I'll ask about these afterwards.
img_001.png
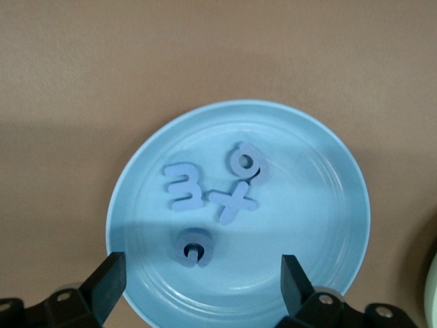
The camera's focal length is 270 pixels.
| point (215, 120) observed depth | 19 centimeters |
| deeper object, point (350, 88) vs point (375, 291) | point (375, 291) |
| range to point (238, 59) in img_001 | 20 centimeters |
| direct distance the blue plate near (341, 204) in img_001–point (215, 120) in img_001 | 12 centimeters |
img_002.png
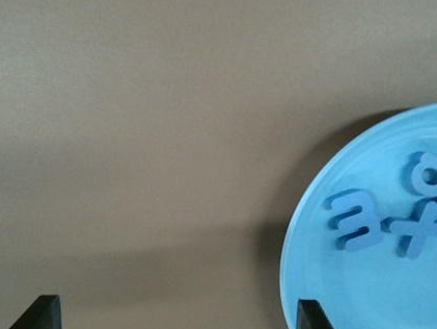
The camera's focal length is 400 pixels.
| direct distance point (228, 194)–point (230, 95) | 6 centimeters |
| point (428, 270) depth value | 26 centimeters |
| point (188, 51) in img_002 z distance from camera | 24 centimeters |
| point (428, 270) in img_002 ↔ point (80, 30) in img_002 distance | 26 centimeters |
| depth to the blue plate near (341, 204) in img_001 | 21 centimeters |
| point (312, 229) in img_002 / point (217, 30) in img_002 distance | 13 centimeters |
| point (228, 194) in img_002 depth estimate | 25 centimeters |
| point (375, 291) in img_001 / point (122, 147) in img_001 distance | 26 centimeters |
